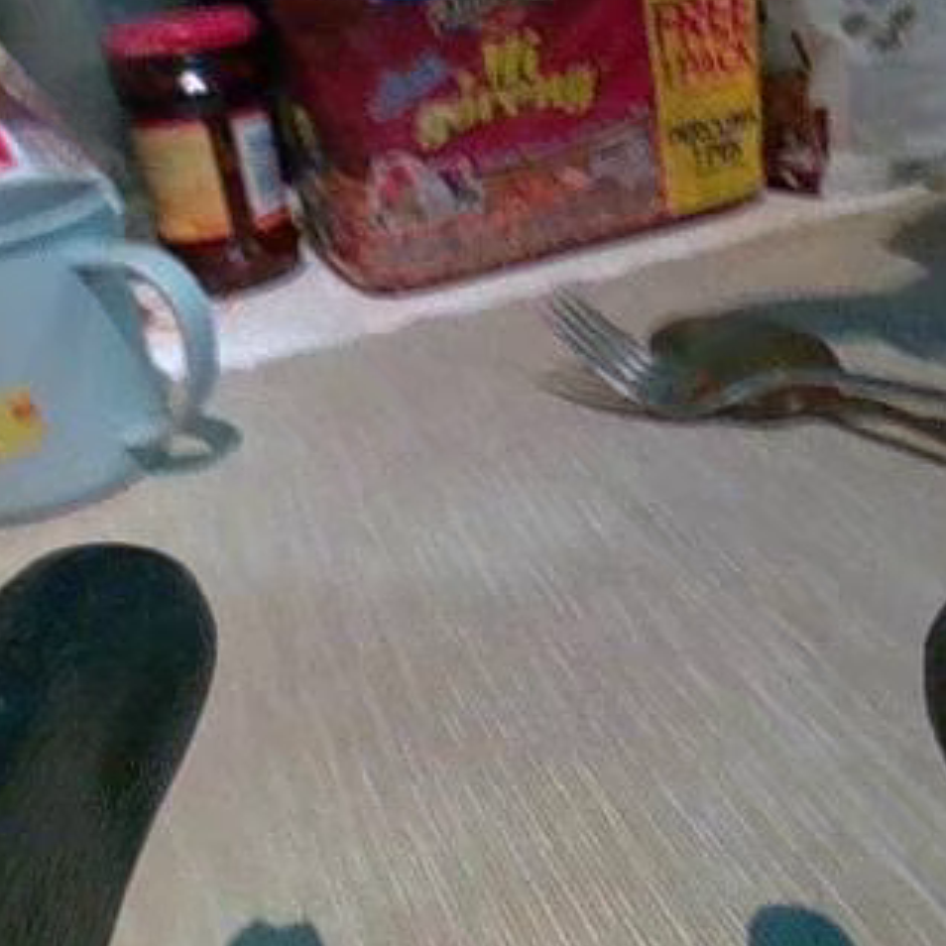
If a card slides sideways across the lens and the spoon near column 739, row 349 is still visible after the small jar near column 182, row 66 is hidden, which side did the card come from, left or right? left
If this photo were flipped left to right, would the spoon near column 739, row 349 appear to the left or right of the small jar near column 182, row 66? left
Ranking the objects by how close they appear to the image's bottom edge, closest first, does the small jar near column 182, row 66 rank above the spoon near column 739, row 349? no
